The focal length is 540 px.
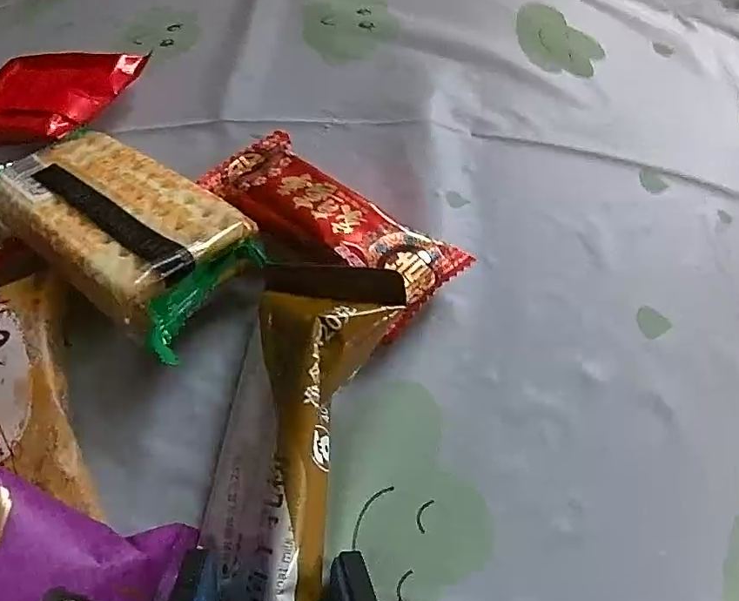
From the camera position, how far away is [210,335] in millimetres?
145

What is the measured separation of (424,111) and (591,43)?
0.116 metres

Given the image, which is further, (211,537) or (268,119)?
(268,119)

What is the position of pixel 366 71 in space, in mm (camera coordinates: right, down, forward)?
(2, -95, 207)

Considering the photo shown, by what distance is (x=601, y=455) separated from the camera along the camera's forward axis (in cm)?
13.1

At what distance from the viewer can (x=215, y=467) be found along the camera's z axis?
0.124 m

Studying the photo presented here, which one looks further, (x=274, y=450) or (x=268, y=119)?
(x=268, y=119)

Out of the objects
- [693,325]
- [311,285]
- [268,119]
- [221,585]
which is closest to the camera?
[221,585]

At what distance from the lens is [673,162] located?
191 mm

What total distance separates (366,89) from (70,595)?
0.195 m

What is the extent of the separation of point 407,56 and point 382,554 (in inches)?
7.57

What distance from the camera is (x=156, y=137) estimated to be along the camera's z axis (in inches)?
7.42

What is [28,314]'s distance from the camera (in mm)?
125

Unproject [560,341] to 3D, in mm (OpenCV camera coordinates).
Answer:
(55, 9, 148)

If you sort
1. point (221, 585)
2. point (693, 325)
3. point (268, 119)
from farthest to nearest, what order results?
point (268, 119)
point (693, 325)
point (221, 585)

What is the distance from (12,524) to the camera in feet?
0.273

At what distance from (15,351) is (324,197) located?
96 millimetres

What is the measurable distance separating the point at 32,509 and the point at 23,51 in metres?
0.269

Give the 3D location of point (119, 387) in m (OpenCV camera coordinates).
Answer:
(-0.069, 0.022, 0.136)

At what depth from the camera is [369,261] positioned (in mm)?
141

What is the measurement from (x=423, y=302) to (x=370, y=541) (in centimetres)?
6.2

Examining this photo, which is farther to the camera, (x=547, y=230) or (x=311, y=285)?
(x=547, y=230)

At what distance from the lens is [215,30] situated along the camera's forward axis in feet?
0.744
